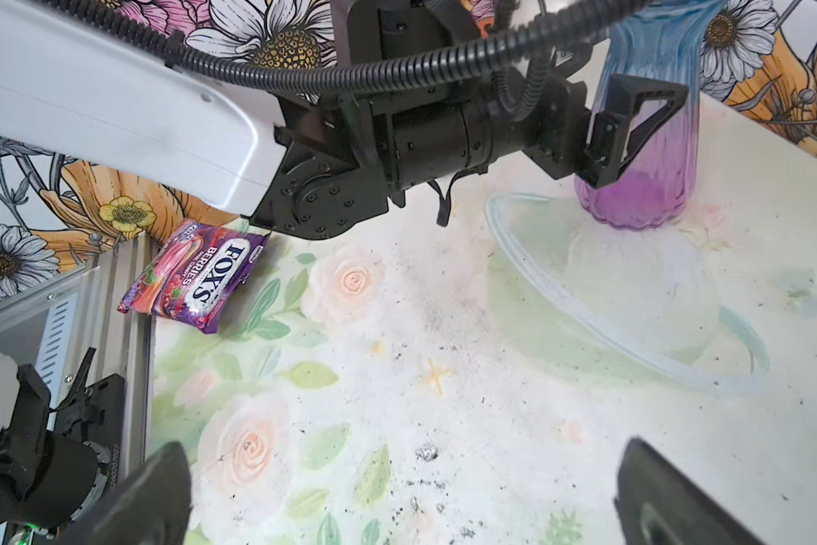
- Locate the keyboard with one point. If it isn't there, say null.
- null
- Find a ribbed vase and give the pixel. If it isn't there, say null.
- (666,46)
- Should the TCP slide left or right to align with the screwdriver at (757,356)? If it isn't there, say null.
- null
